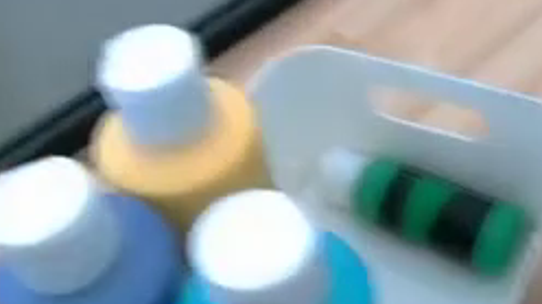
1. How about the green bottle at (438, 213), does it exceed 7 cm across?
Nope.
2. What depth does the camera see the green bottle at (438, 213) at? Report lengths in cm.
31.9 cm.
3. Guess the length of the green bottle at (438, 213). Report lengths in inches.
4.1 in.
